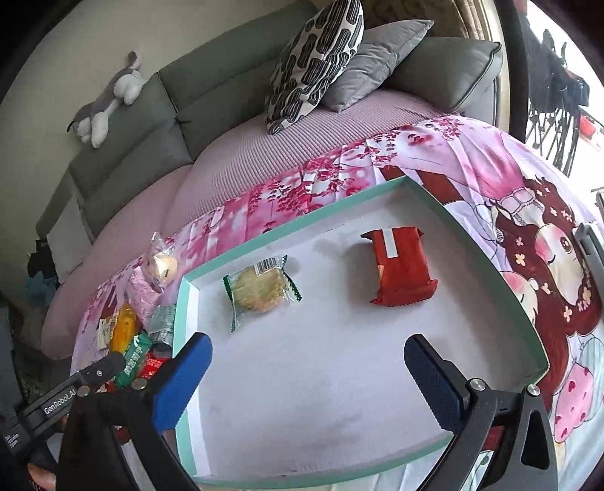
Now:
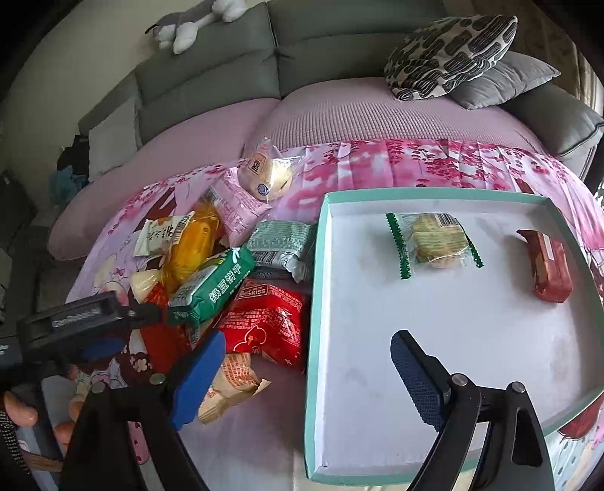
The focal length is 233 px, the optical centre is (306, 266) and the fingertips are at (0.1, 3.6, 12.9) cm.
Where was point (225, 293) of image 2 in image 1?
[134, 367]
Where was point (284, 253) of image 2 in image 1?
[162, 332]
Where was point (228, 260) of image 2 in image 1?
[132, 345]
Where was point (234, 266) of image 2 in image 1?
[136, 348]
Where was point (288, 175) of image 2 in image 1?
[170, 262]
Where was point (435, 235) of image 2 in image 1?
[250, 286]
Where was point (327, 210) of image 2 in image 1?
[188, 288]
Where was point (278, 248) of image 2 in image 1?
[160, 328]
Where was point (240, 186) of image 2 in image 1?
[143, 282]
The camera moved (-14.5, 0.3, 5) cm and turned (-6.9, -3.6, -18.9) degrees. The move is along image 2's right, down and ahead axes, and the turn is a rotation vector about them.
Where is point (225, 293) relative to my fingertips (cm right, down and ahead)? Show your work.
In image 1: (134, 367)
Lens distortion: too large to triangulate
Depth ≈ 16.2 cm
Right of the camera ≈ -5.9 cm
Down from the camera ≈ 2.0 cm
From the fingertips = (right, down, depth) - fingertips = (-5.9, 2.0, 16.2) - (0.1, 3.6, 12.9) = (-6.0, -1.6, 3.3) cm
Between the fingers? no
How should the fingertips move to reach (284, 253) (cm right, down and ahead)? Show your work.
In image 1: (162, 332)
Lens distortion: too large to triangulate
Depth ≈ 19.0 cm
Right of the camera = (x - centre x) × depth / focal length = (284 - 306) × 19.0 / 233 = -1.8 cm
Down from the camera = (y - centre y) × depth / focal length = (253 - 266) × 19.0 / 233 = -1.1 cm
From the fingertips = (right, down, depth) - fingertips = (-1.8, -1.1, 19.0) - (0.1, 3.6, 12.9) = (-1.9, -4.7, 6.1) cm
Between the fingers? no
